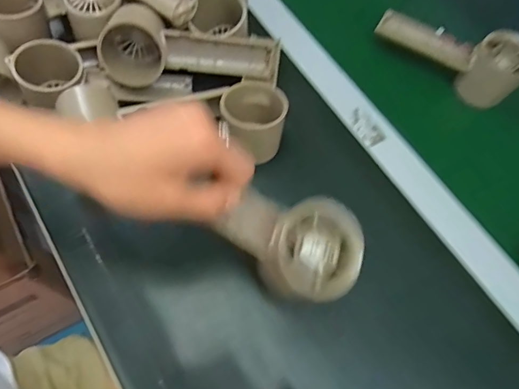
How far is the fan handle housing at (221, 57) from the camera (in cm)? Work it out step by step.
Edges: (165, 46), (279, 62)
Physical size ≈ 11.2 cm
Size in the image = sqrt((279 - 165)^2 + (62 - 46)^2) = 115 px
Focal length ≈ 380 px
Depth = focal length * physical size / size in the image = 380 * 11.2 / 115 = 37.0 cm
